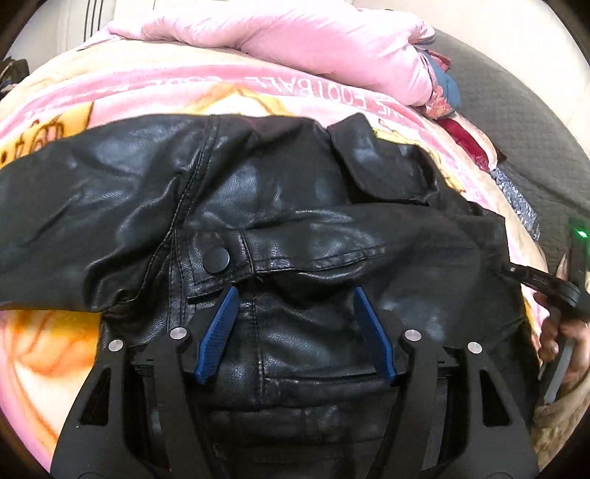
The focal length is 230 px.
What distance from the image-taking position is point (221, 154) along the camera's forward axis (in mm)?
146

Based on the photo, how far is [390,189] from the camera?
8.19 inches

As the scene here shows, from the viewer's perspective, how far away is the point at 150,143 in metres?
0.14

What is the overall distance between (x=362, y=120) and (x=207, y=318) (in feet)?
0.88

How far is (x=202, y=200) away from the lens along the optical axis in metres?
0.13

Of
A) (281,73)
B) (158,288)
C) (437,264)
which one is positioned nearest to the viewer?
(158,288)

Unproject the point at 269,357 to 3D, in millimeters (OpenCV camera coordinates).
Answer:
(-13, 61, 101)

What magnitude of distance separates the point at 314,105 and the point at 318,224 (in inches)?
10.19

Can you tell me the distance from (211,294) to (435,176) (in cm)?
28.9

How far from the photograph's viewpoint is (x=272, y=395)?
9.0 cm

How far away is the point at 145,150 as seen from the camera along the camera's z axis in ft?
0.43

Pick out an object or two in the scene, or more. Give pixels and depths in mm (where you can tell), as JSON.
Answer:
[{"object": "black leather jacket", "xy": [280, 206], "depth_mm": 158}, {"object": "pink blanket", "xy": [44, 331]}, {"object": "grey headboard", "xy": [516, 103]}, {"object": "pale pink quilt", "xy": [313, 40], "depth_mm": 430}]

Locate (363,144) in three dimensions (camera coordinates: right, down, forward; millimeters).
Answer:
(75, -98, 226)

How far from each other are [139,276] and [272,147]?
0.459ft

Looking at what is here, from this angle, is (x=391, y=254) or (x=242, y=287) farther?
(x=391, y=254)

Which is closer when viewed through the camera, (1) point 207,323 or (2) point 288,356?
(1) point 207,323

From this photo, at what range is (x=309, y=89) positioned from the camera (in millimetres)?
341

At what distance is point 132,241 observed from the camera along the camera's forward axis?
94mm
